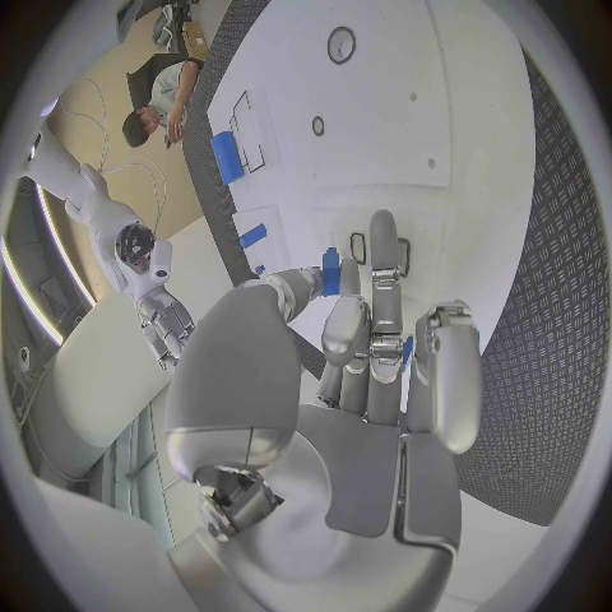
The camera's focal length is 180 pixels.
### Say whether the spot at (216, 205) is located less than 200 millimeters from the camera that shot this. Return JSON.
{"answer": false}

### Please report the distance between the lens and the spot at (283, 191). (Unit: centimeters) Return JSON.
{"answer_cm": 16.5}

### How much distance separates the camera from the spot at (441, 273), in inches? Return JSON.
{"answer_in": 3.5}

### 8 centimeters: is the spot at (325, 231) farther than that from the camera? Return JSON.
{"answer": true}

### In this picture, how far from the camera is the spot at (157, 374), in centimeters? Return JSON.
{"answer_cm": 104.2}

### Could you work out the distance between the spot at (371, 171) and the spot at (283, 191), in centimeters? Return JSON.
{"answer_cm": 10.3}

